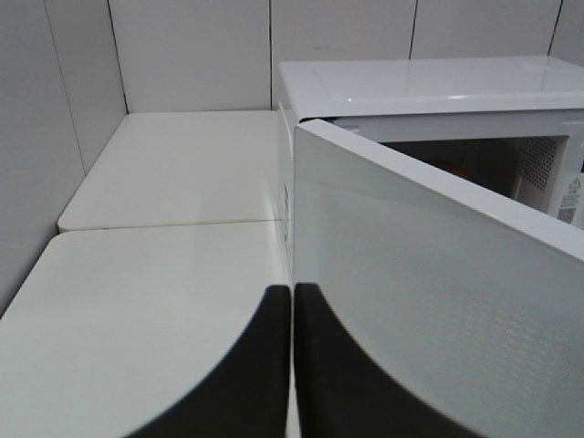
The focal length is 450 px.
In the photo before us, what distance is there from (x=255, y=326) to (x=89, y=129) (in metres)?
0.922

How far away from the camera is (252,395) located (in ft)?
0.225

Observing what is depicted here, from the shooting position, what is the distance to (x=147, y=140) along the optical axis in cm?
103.7

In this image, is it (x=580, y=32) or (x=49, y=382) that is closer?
(x=49, y=382)

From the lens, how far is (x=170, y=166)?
920 millimetres

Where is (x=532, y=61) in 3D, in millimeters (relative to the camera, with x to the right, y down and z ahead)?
(340, -193, 638)

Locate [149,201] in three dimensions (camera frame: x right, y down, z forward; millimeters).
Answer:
(-248, 4, 794)

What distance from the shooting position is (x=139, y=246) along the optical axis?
26.61 inches

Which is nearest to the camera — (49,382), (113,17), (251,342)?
(251,342)

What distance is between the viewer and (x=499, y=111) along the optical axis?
1.607ft

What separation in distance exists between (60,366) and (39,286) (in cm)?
15.5

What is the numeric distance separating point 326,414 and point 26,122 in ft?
2.329

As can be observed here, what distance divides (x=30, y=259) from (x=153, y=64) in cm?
64.3

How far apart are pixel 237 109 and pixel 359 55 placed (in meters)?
0.346

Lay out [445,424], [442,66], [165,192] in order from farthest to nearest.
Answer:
[165,192], [442,66], [445,424]

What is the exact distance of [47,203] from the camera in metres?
0.707

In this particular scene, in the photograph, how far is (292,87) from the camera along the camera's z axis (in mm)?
541

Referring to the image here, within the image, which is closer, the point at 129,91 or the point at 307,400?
the point at 307,400

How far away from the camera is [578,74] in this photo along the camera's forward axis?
583 millimetres

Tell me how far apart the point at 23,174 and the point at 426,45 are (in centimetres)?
92.6

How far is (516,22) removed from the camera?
1101 millimetres

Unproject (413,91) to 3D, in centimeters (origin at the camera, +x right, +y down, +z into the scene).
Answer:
(14.3, -12.5, 52.4)

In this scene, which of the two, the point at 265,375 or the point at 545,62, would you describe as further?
the point at 545,62
